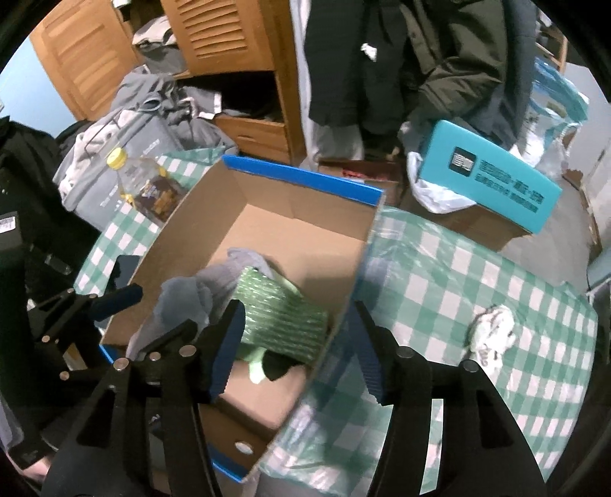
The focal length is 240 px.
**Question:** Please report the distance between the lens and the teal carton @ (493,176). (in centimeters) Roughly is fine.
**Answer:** 33 cm

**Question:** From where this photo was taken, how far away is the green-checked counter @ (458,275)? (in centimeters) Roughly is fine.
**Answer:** 28 cm

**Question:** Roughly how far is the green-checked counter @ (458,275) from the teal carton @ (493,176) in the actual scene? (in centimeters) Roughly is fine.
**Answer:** 24 cm

